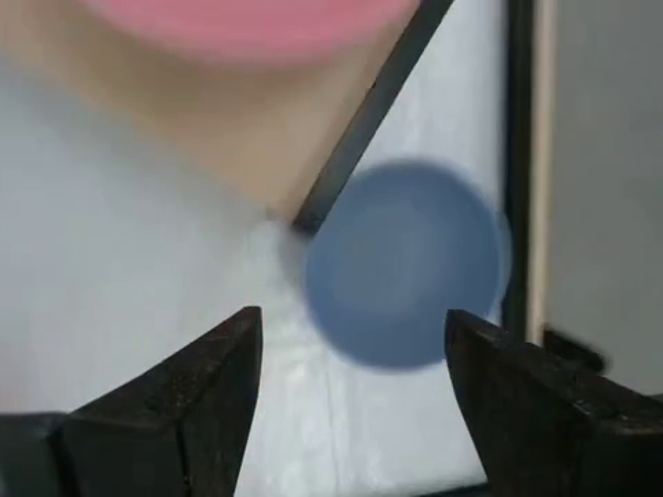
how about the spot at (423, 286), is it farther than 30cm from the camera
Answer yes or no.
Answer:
yes
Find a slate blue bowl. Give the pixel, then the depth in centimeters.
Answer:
(405, 269), 40cm
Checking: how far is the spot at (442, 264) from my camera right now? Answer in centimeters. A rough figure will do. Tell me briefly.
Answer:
From where the picture was taken, the spot at (442, 264) is about 40cm away.
